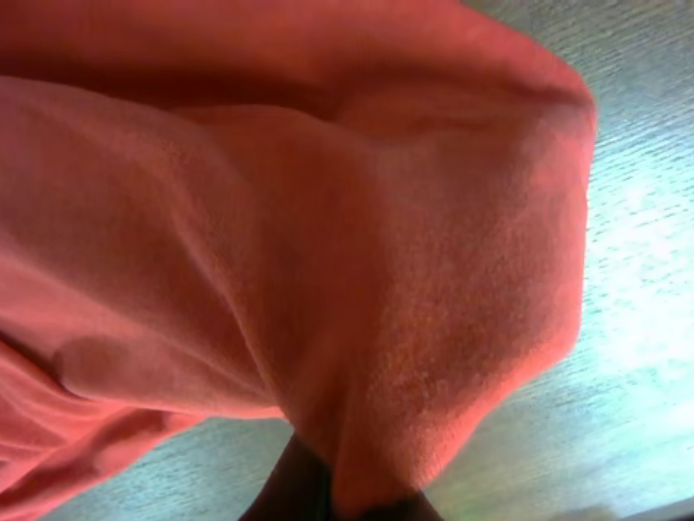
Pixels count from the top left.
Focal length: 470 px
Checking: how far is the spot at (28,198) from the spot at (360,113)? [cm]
approx 12.8 cm
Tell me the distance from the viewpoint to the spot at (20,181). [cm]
Roughly 17.0 cm.
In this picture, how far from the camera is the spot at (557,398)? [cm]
Looks like 24.5 cm.
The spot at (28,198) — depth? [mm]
171 mm or so.
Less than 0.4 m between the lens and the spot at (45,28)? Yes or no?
yes
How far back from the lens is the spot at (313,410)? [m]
That's 0.096 m.
